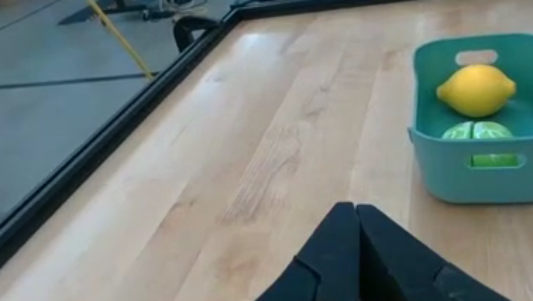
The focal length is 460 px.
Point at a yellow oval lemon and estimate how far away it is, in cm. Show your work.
Pixel: (475, 91)
Endpoints: (456, 110), (498, 68)
Apparent size = √((498 - 456)² + (110 - 68)²) = 59 px
True size ≈ 4.5 cm
Depth = focal length · true size / apparent size = 460 · 4.5 / 59 = 35.1 cm
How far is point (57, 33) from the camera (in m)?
4.05
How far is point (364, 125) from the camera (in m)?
0.41
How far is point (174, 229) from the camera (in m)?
0.34
